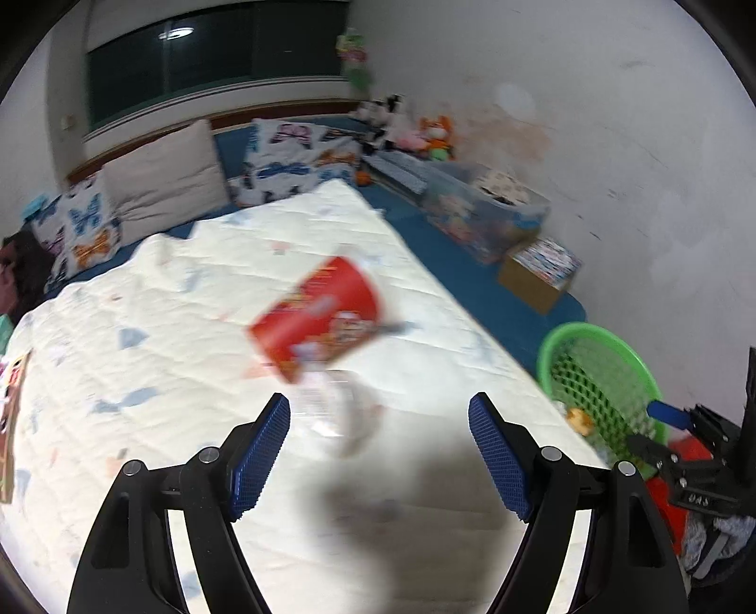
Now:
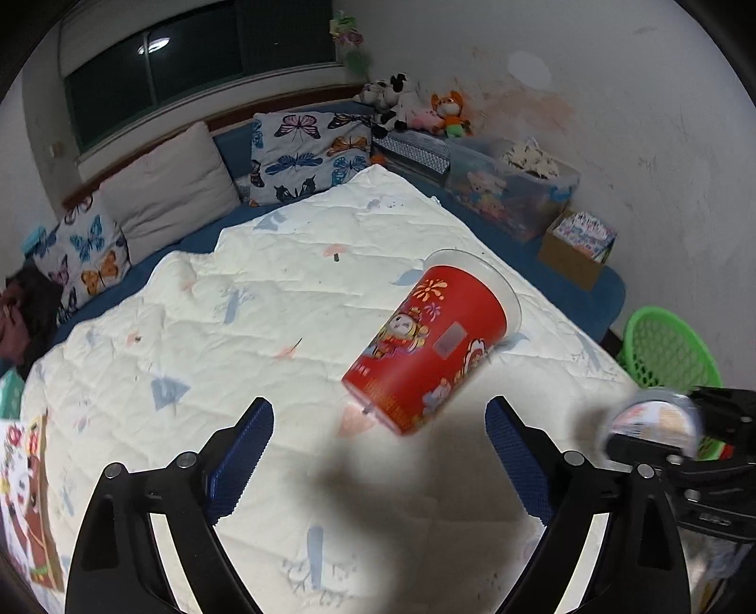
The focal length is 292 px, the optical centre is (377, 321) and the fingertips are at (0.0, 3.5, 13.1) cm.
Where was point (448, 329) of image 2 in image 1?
[325, 299]
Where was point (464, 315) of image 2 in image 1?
[341, 291]
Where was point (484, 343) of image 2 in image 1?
[356, 316]
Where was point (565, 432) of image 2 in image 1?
[435, 411]
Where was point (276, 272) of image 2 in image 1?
[231, 259]
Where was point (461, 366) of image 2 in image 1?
[329, 329]
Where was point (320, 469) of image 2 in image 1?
[225, 400]
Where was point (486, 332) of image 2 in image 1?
[358, 308]
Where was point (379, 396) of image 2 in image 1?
[266, 344]
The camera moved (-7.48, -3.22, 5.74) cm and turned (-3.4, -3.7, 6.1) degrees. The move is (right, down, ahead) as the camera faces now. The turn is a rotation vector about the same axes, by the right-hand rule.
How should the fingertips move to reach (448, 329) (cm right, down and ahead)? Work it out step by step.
Same point in image 1: (325, 299)
Lens distortion: small
Without the rotation = (325, 299) rotated by (3.4, 3.7, -6.1) degrees = (341, 286)
Parallax in x = 341 - 448 = -107 px
Pixels from centre = 341 - 377 = -36 px
Depth = (focal length * move right - pixels from centre * move ahead) / parallax = (292 * (-7.48) - (-36) * 5.74) / (-107) = (-2184.16 - (-206.64)) / (-107) = -1977.52 / (-107) = 18.5 cm
Right of the camera = (x - centre x) * depth / focal length = (448 - 377) * 18.5 / 292 = 4.5 cm
Down from the camera = (y - centre y) * depth / focal length = (329 - 321) * 18.5 / 292 = 0.5 cm
Offset = (right, down, depth) - fingertips = (4.5, 0.5, 18.5) - (0.0, 3.5, 13.1) = (4.5, -3.0, 5.4) cm
Would the fingertips close on that exact spot? no
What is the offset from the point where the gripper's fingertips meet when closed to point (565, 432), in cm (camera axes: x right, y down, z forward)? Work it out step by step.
Same point in image 1: (435, 411)
Lens distortion: too large to triangulate
Estimated depth ≈ 18.5 cm
Right of the camera ≈ 15.1 cm
Down from the camera ≈ 8.9 cm
Offset = (right, down, depth) - fingertips = (15.1, 8.9, 18.5) - (0.0, 3.5, 13.1) = (15.1, 5.4, 5.4) cm
Would the fingertips close on that exact spot? no
